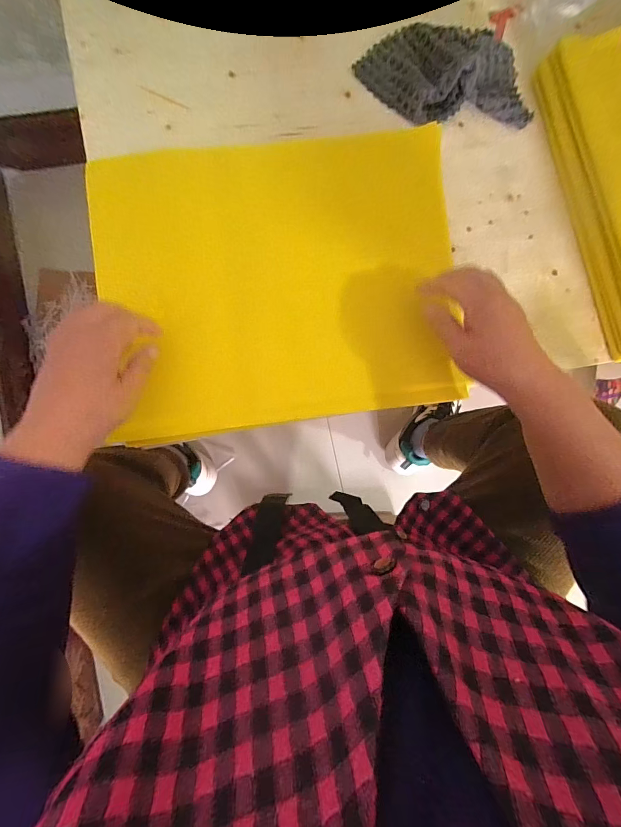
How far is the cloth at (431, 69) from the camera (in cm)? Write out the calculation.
Opposite edges: (351, 70), (517, 78)
Physical span: about 19.3 cm
Apparent span = sqrt((517 - 351)^2 + (78 - 70)^2) = 166 px
Focal length: about 350 px
Depth = focal length * physical span / apparent span = 350 * 19.3 / 166 = 40.7 cm
